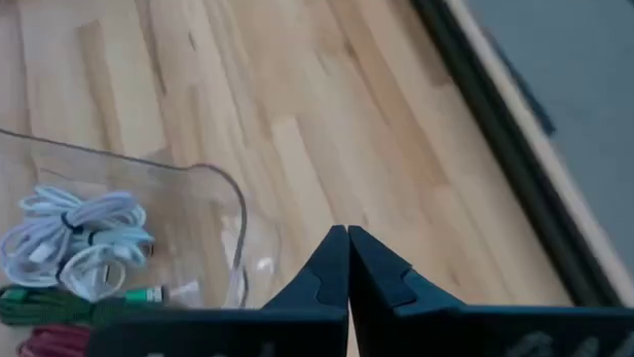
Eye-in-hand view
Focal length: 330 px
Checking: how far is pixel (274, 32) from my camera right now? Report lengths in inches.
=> 13.0 in
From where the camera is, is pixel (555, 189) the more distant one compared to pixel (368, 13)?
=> no
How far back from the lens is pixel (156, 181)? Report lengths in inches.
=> 12.2 in
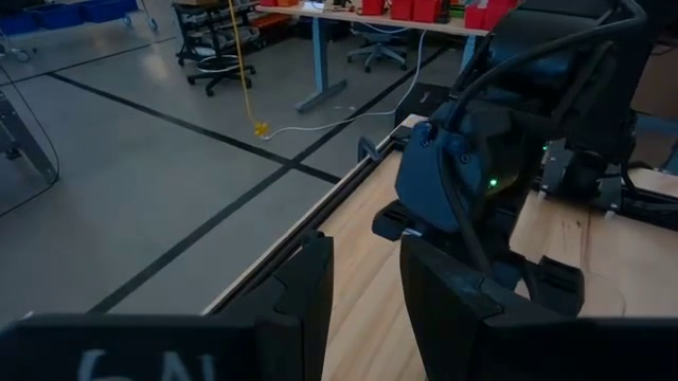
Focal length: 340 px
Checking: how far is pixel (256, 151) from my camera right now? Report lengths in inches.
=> 96.9 in
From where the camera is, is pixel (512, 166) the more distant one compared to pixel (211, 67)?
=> no
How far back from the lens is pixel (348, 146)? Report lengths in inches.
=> 97.7 in
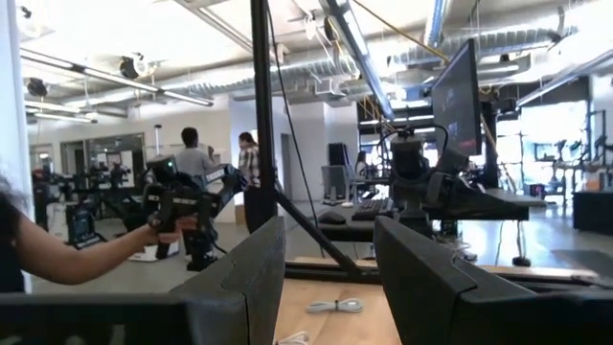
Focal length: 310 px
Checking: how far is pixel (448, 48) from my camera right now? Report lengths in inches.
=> 166.7 in
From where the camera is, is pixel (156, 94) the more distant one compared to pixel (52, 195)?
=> yes
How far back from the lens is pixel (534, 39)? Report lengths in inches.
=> 163.4 in
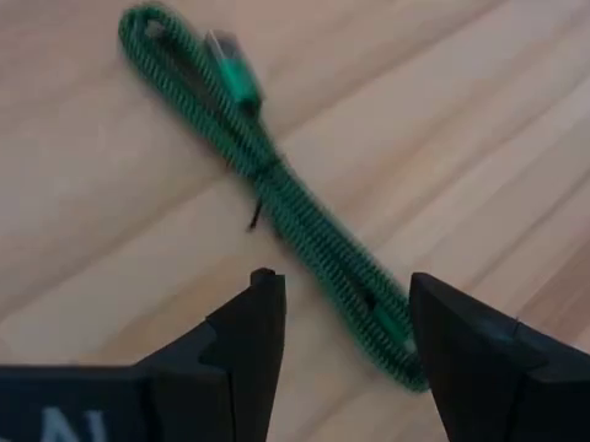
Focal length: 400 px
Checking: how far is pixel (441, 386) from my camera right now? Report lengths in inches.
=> 3.3 in
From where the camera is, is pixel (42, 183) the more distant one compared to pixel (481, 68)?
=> no
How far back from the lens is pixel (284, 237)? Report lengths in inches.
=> 5.5 in
